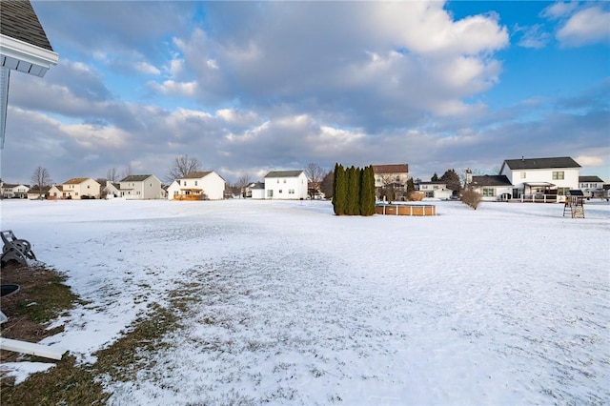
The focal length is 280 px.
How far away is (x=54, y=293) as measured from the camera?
580 cm

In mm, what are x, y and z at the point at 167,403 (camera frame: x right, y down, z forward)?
(-1420, 2069, 2912)

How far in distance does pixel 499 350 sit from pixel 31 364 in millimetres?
6075

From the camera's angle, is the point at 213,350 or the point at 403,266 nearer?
the point at 213,350

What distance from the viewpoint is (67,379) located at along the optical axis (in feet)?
10.4

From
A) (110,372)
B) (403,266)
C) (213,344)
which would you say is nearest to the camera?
(110,372)

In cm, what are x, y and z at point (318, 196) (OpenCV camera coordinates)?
(330, -148, 6738)

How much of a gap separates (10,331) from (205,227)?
12.2 metres

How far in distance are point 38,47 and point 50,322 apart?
427 centimetres

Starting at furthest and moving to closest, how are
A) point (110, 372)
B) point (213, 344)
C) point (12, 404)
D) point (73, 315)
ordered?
point (73, 315)
point (213, 344)
point (110, 372)
point (12, 404)

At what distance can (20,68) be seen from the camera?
14.8ft

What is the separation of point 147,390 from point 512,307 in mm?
6134

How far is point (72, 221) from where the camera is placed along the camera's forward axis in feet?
63.0

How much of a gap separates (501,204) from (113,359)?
4467 centimetres

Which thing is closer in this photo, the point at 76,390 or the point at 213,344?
the point at 76,390

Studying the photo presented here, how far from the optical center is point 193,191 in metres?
59.3

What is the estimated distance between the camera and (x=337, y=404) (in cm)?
295

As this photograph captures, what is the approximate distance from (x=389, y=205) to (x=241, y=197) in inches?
2263

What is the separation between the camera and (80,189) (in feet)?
262

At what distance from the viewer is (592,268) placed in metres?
7.91

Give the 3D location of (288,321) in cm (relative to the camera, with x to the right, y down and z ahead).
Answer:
(-28, 201, 479)

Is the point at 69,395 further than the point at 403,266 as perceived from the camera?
No

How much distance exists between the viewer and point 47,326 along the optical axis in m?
4.41
